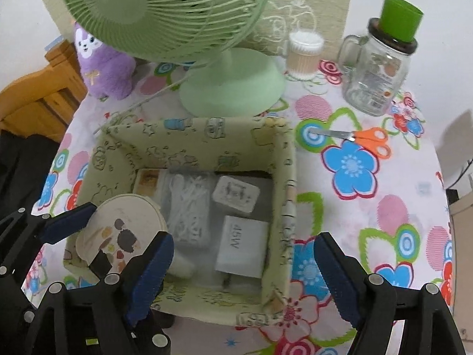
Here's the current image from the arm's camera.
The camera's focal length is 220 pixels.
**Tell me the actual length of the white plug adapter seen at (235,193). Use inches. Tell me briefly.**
That's around 1.6 in.

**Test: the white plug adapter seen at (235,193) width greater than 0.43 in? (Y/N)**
Y

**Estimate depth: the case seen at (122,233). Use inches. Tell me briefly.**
Estimated at 5.4 in.

